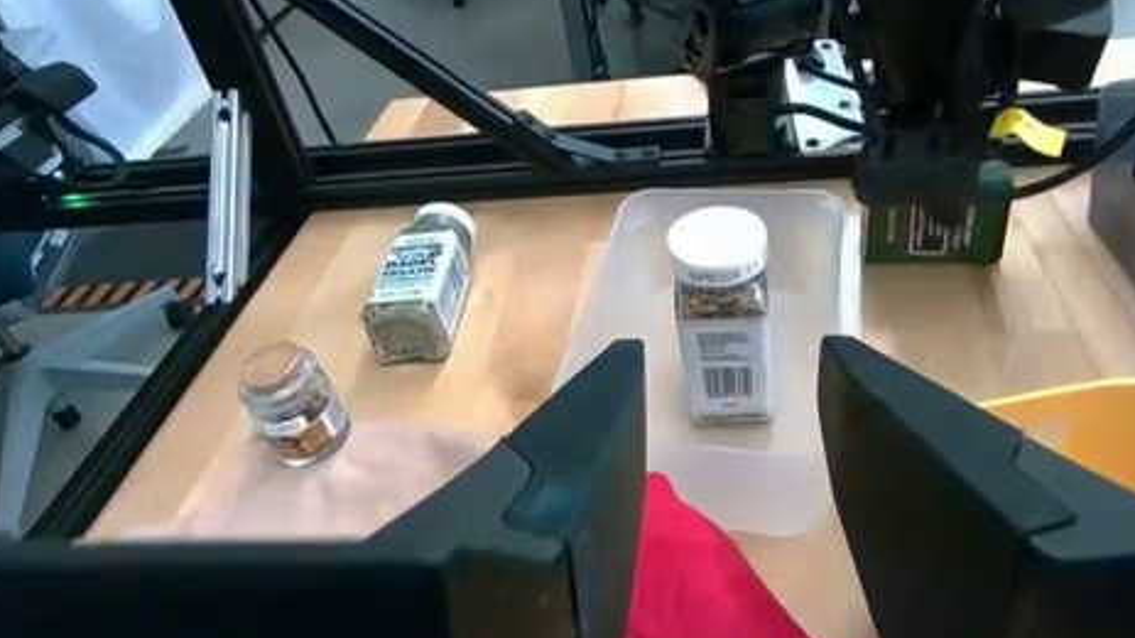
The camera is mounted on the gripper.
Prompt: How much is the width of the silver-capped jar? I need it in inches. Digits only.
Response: 1.6

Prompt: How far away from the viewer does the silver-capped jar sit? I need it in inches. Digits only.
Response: 14.0

